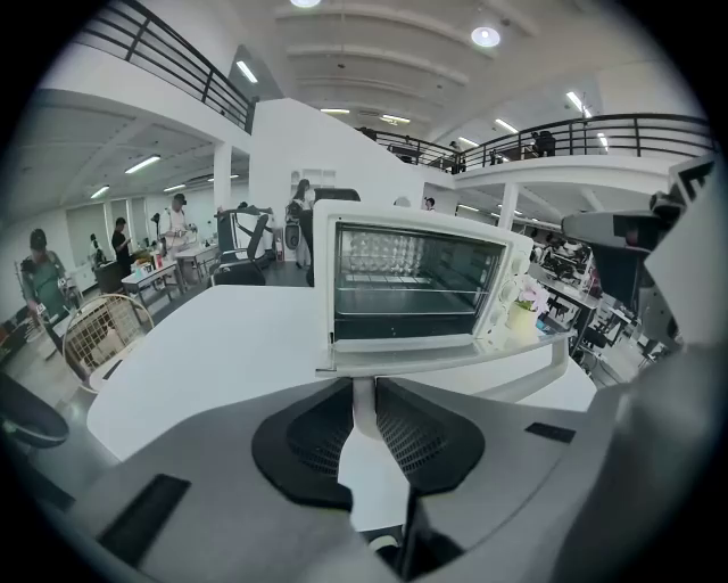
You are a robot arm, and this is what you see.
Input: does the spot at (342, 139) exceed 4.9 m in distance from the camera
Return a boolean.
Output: False
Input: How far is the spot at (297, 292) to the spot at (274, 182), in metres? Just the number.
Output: 3.87
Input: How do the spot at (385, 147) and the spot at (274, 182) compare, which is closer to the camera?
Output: spot at (274, 182)
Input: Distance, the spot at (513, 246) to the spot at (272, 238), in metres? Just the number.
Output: 3.93
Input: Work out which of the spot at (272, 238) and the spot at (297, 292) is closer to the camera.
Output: spot at (297, 292)
